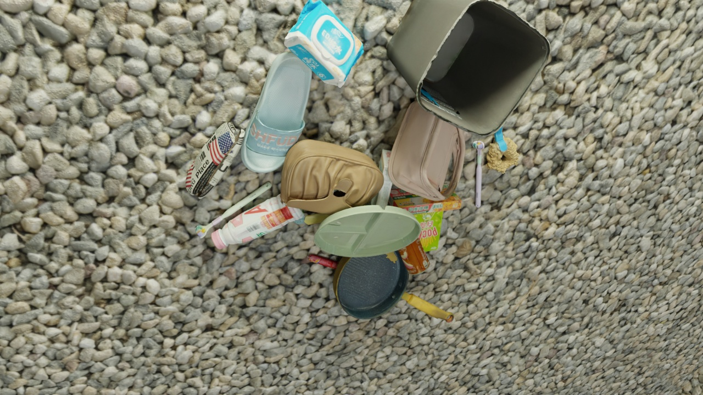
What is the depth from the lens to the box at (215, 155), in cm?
95.9
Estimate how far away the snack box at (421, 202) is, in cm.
115.6
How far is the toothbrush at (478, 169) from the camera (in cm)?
120.5
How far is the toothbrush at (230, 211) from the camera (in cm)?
105.9
